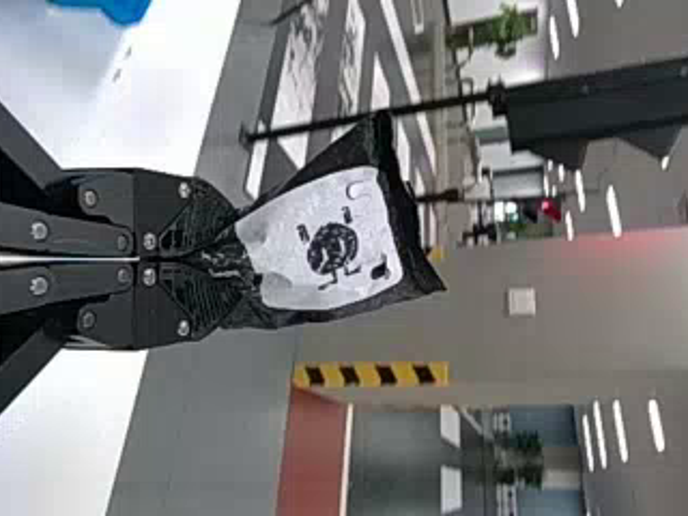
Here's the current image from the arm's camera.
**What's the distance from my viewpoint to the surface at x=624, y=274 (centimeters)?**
203 centimeters

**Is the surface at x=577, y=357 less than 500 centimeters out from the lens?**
yes

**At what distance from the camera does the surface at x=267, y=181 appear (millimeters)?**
2378 millimeters

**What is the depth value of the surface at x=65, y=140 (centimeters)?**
45 centimeters

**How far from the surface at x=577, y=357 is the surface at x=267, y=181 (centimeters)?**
167 centimeters

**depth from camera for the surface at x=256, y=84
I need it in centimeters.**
236 centimeters

